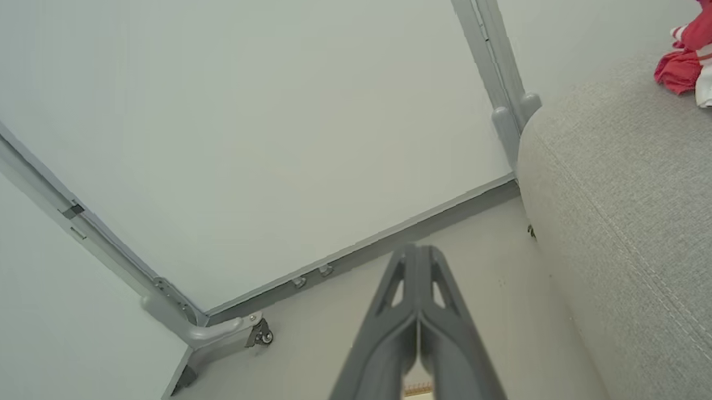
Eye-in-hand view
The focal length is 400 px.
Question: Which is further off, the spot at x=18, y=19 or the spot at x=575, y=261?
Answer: The spot at x=18, y=19.

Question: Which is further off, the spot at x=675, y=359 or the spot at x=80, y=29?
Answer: The spot at x=80, y=29.

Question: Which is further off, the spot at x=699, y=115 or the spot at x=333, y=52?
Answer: The spot at x=333, y=52.

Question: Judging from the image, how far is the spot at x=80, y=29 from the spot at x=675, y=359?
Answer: Approximately 103.8 centimetres.

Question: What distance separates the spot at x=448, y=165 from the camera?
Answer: Approximately 91.1 centimetres.

